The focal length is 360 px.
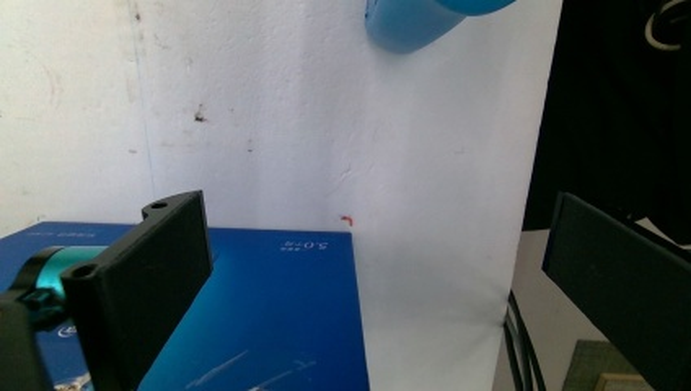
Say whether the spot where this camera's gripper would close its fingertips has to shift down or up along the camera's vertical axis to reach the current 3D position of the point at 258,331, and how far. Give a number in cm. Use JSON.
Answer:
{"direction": "down", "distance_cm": 5.8}

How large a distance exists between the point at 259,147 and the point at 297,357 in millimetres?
162

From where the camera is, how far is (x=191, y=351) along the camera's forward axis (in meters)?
0.156

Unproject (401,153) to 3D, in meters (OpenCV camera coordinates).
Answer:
(0.043, -0.032, 0.273)

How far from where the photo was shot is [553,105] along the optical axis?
0.351 meters

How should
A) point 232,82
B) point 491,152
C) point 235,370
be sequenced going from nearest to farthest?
point 235,370 < point 232,82 < point 491,152

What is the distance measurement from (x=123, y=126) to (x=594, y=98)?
421mm

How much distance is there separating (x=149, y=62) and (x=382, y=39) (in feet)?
0.538

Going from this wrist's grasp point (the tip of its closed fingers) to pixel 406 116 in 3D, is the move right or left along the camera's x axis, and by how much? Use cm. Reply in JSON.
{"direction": "right", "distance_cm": 3.6}

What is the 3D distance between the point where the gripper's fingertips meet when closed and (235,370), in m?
0.091

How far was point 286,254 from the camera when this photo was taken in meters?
0.246

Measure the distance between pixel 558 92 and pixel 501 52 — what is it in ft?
0.453

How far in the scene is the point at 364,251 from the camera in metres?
0.295

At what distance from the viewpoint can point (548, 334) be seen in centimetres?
108.7

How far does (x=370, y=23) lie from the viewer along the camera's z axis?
226 millimetres

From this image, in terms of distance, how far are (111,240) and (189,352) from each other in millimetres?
143

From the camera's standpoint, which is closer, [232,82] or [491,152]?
[232,82]

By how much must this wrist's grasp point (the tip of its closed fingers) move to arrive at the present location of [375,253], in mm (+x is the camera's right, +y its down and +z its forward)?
(15, 41, 182)

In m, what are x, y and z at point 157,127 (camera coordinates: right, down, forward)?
(-0.140, -0.050, 0.261)

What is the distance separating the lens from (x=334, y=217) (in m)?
0.285

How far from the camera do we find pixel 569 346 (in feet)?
3.617

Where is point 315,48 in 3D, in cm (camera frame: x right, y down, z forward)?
(-2.1, -10.4, 24.9)

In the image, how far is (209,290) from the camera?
200 mm

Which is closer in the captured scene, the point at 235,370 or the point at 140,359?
the point at 140,359

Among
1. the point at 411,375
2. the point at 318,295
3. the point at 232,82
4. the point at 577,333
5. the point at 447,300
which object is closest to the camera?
the point at 318,295

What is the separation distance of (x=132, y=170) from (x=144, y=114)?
0.044m
